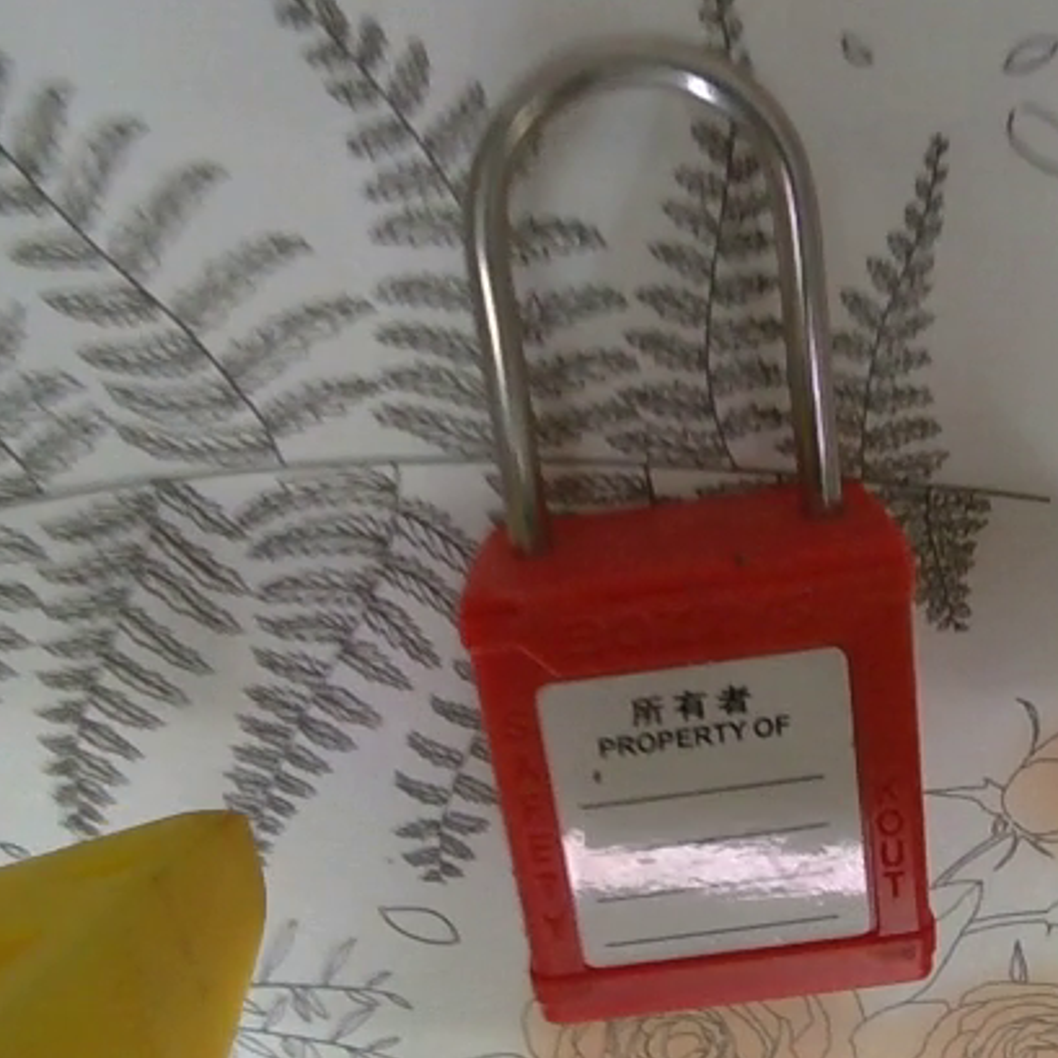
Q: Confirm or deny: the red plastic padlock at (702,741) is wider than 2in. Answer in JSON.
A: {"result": false}
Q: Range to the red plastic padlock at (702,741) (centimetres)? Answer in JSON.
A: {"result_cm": 9.0}
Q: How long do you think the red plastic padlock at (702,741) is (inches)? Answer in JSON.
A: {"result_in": 3.6}
